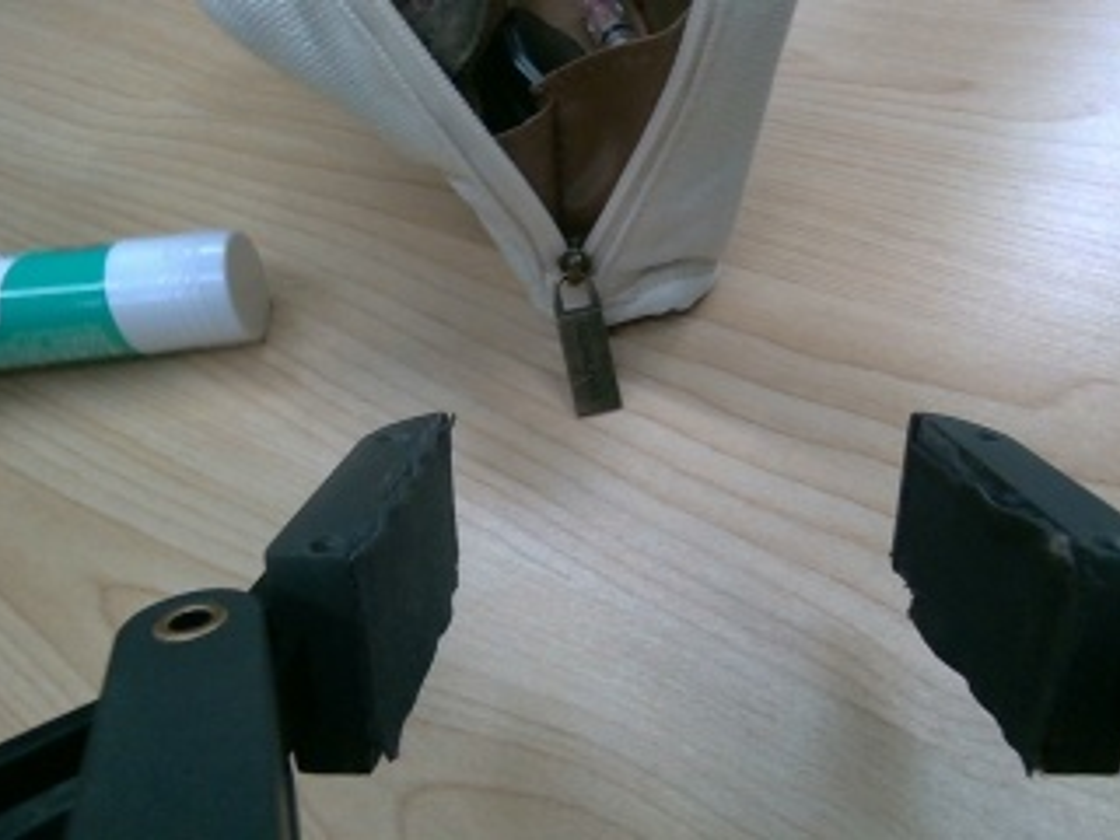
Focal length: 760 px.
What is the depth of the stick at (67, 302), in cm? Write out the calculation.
Physical size ≈ 2.5 cm
Opposite edges: (62, 249), (74, 360)
Size in pixels = √((74 − 62)² + (360 − 249)²) = 112 px
Distance from the camera = focal length × physical size / size in pixels = 760 × 2.5 / 112 = 17.0 cm
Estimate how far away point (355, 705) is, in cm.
6.9
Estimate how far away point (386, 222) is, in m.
0.203
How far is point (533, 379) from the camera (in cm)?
16.6
